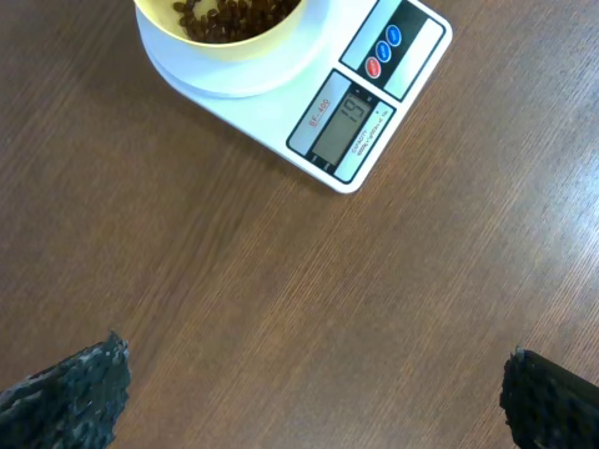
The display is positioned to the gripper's right.
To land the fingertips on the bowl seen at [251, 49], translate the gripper four centimetres to the left, six centimetres up and twenty centimetres forward.
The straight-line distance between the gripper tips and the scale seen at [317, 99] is twenty-three centimetres.
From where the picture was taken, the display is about thirty centimetres away.
